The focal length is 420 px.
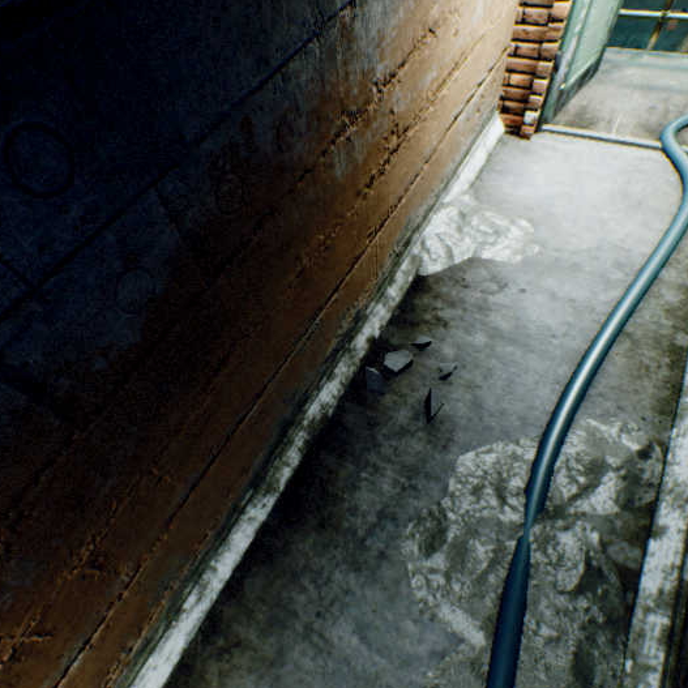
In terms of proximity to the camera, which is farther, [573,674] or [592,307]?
[592,307]

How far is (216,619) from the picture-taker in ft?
5.88

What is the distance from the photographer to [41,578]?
1012mm

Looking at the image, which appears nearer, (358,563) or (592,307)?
(358,563)

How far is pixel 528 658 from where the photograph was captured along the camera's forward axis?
5.28 feet

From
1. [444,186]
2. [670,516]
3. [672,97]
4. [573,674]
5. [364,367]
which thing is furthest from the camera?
[672,97]

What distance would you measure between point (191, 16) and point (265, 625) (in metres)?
2.10

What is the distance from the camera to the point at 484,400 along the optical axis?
2267mm

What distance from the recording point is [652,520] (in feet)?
6.08

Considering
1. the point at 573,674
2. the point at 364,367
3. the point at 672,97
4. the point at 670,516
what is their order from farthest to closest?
1. the point at 672,97
2. the point at 364,367
3. the point at 670,516
4. the point at 573,674

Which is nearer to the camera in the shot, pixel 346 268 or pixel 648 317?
pixel 346 268

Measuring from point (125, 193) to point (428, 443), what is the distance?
178 centimetres

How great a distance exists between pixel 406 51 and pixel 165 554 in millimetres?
2175

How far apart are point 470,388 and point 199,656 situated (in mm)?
1817

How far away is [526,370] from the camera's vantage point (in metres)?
2.35

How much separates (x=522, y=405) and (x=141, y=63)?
213cm

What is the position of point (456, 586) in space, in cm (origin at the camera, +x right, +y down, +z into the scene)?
(47, 103, 175)

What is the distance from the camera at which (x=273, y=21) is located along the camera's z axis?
1070 mm

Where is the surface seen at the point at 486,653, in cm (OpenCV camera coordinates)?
(56, 123, 164)

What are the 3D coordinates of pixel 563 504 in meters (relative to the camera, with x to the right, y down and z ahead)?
(1.00, 0.74, 1.92)

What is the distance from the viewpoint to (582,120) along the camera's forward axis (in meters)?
3.57

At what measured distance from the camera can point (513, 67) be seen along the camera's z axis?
319 centimetres

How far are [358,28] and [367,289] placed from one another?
3.92 ft
